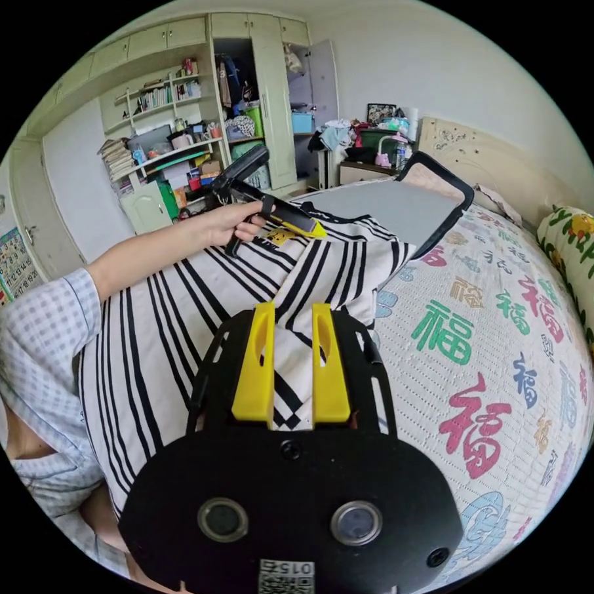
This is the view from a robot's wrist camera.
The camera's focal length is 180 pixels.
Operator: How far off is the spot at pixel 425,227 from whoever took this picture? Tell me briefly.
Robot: About 48 centimeters from the camera.
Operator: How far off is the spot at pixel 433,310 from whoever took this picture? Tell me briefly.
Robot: About 26 centimeters from the camera.
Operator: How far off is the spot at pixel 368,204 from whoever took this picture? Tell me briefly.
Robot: About 62 centimeters from the camera.
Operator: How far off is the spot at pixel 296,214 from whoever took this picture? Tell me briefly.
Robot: About 32 centimeters from the camera.
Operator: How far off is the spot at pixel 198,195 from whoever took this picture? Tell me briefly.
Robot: About 216 centimeters from the camera.
